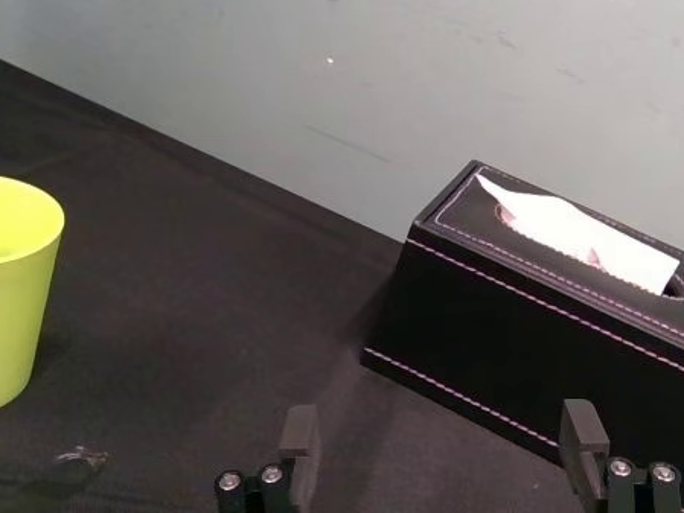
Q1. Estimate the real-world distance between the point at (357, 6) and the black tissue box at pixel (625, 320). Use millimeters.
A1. about 523 mm

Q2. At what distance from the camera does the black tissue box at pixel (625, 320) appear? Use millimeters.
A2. about 266 mm

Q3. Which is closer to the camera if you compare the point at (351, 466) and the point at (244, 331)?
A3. the point at (351, 466)

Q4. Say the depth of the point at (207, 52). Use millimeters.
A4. about 775 mm

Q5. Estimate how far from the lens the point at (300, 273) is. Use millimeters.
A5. about 400 mm

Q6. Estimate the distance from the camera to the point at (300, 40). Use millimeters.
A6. about 715 mm

